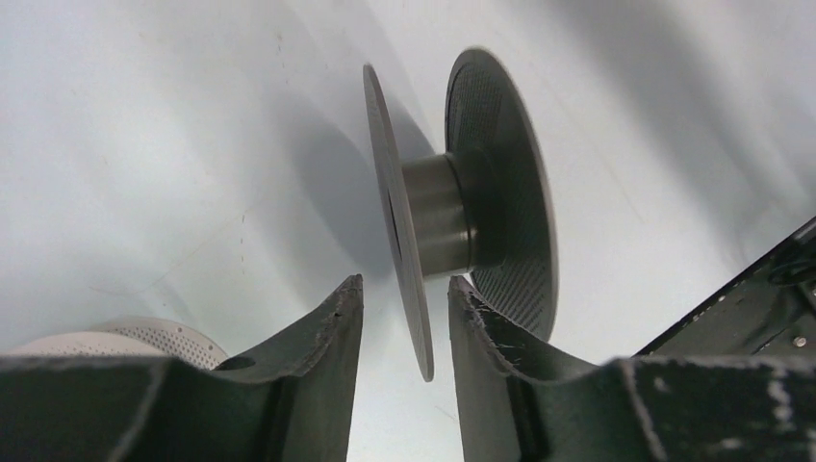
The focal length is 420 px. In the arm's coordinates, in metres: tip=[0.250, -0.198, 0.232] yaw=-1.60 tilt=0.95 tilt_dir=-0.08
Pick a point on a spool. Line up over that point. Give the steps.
Spool: at (437, 221)
Spot straight below the gripper: (391, 273)
Error right in the picture ≈ 0.022 m
Error up in the picture ≈ 0.031 m
Picture right, in the arm's axes = (cos(yaw), sin(yaw)) = (cos(-1.60), sin(-1.60)) = (-0.029, -1.000)
Picture up, in the arm's axes = (-sin(yaw), cos(yaw)) = (1.000, -0.029)
Move = error right · picture right + error up · picture up = 0.022 · (-0.029, -1.000) + 0.031 · (1.000, -0.029) = (0.030, -0.023) m
Goal = tip + move = (0.250, -0.198) + (0.030, -0.023) = (0.280, -0.221) m
Distance to move = √(0.030² + (-0.023)²) = 0.038 m
Lined up before the move (within 0.02 m)? 0.038 ≥ 0.02, so no
